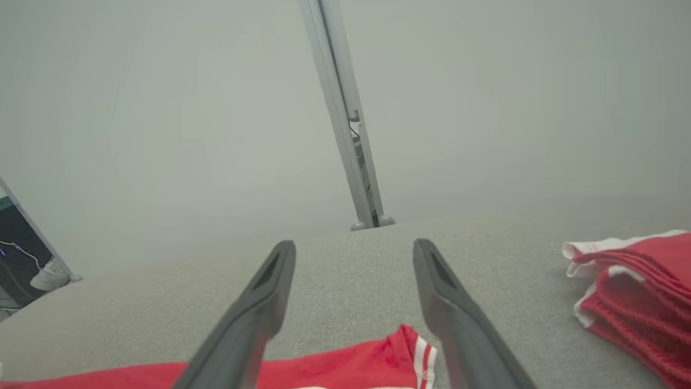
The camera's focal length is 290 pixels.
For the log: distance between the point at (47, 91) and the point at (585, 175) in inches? 50.8 inches.
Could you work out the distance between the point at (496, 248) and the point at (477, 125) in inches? 16.1 inches.
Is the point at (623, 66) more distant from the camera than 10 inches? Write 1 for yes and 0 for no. 1
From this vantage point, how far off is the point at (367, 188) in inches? 28.8 inches.
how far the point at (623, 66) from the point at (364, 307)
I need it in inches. 27.3 inches.
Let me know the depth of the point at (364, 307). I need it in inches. 10.5 inches.
